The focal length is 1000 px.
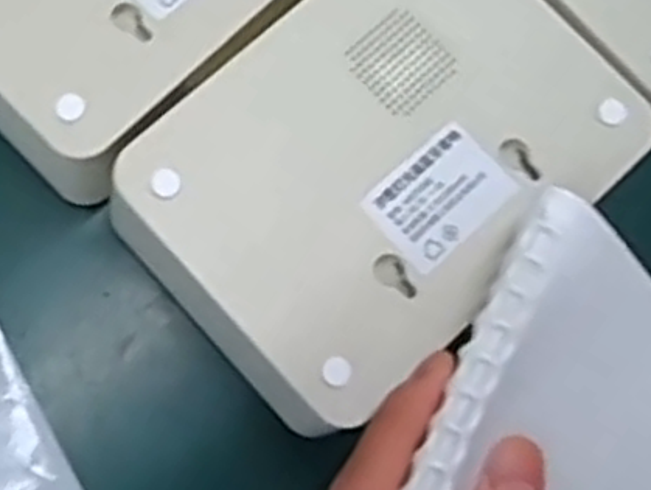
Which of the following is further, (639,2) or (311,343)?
(639,2)

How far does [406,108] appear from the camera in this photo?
304 mm

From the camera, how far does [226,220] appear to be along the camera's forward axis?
28.7 cm

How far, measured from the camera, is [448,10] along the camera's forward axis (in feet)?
1.025

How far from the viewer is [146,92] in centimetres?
28.8

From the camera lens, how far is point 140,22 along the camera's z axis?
0.960 ft

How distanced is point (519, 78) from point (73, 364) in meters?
0.167

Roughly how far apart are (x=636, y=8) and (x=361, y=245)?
11.7cm

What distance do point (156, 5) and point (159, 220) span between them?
0.217 ft

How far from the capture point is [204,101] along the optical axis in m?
0.291

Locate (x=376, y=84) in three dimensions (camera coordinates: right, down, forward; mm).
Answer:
(15, -48, 304)

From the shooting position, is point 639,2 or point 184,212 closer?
point 184,212

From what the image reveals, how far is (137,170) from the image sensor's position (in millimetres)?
283

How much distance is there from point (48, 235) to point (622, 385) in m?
0.182

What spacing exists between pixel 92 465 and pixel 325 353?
0.297 ft

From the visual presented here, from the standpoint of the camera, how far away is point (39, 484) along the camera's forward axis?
0.311 m

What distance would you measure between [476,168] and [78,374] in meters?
0.141

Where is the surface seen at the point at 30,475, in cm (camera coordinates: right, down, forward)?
(-9.3, 7.3, 31.1)

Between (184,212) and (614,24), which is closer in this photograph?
(184,212)

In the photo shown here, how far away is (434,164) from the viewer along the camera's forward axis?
11.91 inches

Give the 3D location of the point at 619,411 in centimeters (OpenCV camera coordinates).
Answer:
(8.3, 4.7, 30.9)
